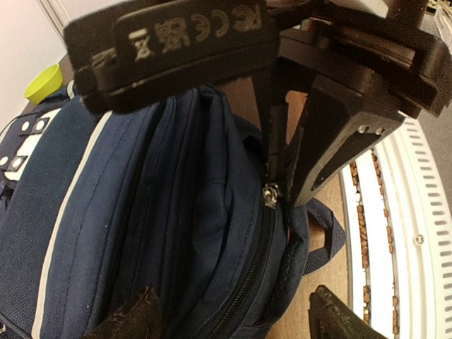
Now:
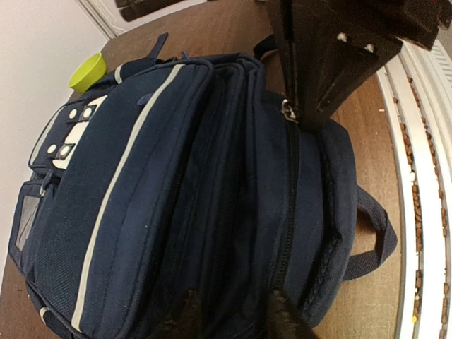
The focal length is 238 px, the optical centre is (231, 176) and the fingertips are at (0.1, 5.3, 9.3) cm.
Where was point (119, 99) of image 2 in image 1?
[72, 112]
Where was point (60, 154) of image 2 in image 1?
[12, 166]
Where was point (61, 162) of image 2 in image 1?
[13, 173]
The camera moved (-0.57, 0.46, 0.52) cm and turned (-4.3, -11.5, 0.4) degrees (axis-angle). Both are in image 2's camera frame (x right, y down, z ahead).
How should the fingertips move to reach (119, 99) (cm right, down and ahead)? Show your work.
Match in image 1: (72, 112)
Lens distortion: too large to triangulate
Depth ≈ 19.8 cm
Right of the camera ≈ -10.6 cm
Down from the camera ≈ -7.2 cm
From the fingertips = (right, down, depth) - fingertips = (-10.6, -7.2, 19.8) - (0.1, 5.3, 9.3) = (-10.7, -12.5, 10.5) cm
Between the fingers? no
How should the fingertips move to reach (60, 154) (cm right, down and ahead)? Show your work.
Match in image 1: (12, 166)
Lens distortion: too large to triangulate
Depth ≈ 23.0 cm
Right of the camera ≈ -20.3 cm
Down from the camera ≈ -2.6 cm
From the fingertips = (right, down, depth) - fingertips = (-20.3, -2.6, 23.0) - (0.1, 5.3, 9.3) = (-20.4, -7.9, 13.7) cm
Between the fingers? no
